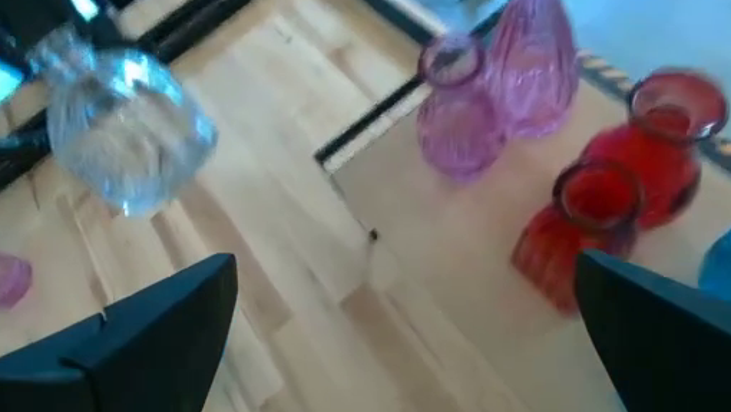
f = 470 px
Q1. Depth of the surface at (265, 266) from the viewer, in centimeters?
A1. The surface at (265, 266) has a depth from the camera of 52.2cm.

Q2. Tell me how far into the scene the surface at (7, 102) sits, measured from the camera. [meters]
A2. The z-distance from the camera to the surface at (7, 102) is 0.750m.

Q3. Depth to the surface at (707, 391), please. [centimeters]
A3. In this image, the depth of the surface at (707, 391) is roughly 7.2cm.

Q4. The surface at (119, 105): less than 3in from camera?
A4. no

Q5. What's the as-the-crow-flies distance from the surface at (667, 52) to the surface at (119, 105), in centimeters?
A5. From the surface at (667, 52) to the surface at (119, 105) it is 168.0cm.

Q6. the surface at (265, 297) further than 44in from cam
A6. no

